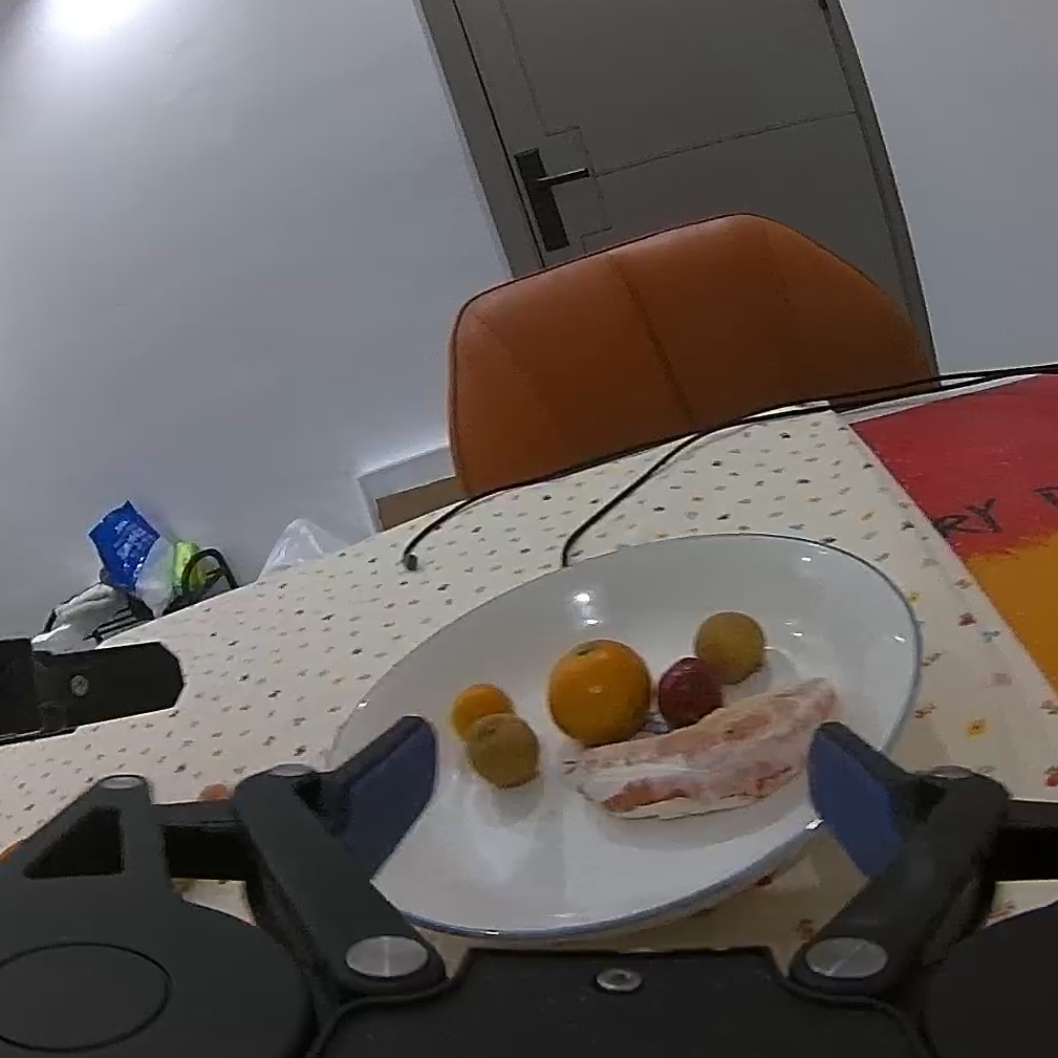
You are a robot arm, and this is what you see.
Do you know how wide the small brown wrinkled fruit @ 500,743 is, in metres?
Probably around 0.025 m.
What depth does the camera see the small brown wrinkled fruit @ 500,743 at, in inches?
Its depth is about 10.4 in.
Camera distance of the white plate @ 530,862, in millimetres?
The white plate @ 530,862 sits about 238 mm away.
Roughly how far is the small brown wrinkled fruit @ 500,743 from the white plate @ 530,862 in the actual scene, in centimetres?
Somewhere around 4.4 cm.
